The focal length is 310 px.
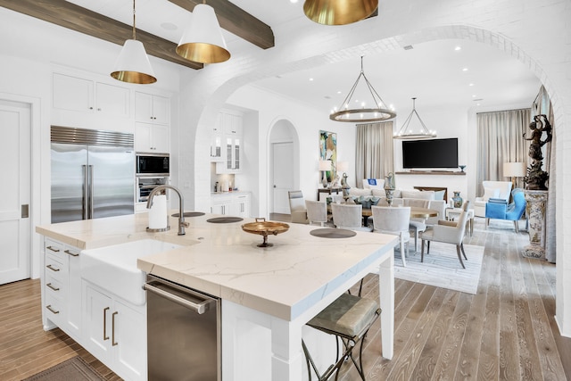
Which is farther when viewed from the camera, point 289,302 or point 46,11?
point 46,11

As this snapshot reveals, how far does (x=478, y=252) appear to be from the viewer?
4961mm

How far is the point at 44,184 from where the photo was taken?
3908 millimetres

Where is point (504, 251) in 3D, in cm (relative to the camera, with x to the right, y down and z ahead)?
(362, 100, 509)

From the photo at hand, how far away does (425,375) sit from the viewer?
2014 mm

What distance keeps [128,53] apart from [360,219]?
11.7ft

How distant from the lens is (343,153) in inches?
406

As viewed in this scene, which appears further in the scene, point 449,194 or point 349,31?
point 449,194

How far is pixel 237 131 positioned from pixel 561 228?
5.97m

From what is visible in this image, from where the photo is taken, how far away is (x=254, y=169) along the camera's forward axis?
716cm

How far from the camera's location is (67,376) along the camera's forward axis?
200 cm

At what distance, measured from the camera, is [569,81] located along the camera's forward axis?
2381 mm

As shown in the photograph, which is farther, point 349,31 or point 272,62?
point 272,62

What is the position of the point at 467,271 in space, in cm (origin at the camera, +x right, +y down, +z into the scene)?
(239, 106, 404)

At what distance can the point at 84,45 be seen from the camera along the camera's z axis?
4.08 m

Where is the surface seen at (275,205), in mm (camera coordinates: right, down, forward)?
(-315, 466, 9469)

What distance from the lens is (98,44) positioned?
420 centimetres

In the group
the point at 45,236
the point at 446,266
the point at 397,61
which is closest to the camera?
the point at 45,236

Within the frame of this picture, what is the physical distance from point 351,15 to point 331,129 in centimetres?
834

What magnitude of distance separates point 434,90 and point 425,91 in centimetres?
19

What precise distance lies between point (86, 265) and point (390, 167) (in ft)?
31.7

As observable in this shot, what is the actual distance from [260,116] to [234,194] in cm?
188

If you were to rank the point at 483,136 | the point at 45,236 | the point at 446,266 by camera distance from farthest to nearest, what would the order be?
the point at 483,136 → the point at 446,266 → the point at 45,236
